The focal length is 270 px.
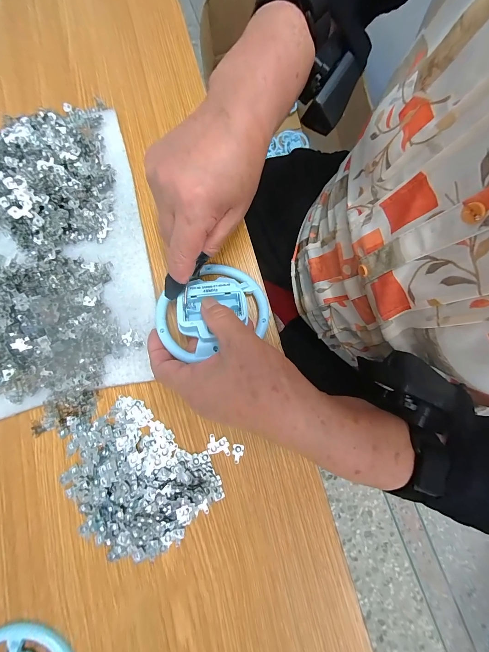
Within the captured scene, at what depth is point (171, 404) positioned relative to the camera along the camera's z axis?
25.2cm

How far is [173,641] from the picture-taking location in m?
0.23

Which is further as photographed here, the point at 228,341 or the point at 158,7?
the point at 158,7

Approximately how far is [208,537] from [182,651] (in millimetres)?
90

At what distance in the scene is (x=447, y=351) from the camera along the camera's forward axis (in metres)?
0.21

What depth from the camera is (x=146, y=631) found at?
233mm

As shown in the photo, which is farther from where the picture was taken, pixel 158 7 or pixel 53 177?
pixel 158 7

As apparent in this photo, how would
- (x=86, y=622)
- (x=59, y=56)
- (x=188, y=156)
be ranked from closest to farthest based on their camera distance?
(x=188, y=156) < (x=86, y=622) < (x=59, y=56)

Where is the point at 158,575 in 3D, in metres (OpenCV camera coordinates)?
(-0.074, 0.213, 0.233)

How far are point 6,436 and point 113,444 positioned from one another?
4.03 inches

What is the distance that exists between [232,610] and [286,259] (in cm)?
41.2

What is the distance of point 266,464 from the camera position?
0.24m

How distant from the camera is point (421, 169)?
0.18 m

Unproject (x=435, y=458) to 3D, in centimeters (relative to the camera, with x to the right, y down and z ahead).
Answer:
(13.0, 9.0, 18.7)

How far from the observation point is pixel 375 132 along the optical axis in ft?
0.71

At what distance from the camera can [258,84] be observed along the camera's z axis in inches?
7.36

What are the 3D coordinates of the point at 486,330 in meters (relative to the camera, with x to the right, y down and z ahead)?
(0.159, 0.003, 0.179)

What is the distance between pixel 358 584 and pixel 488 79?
1.41m

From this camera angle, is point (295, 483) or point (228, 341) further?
point (295, 483)

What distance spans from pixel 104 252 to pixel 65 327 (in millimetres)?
85

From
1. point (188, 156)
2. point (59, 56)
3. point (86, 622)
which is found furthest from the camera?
point (59, 56)

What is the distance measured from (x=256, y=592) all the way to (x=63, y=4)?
0.71 m

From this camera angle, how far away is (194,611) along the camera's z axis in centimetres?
22.7
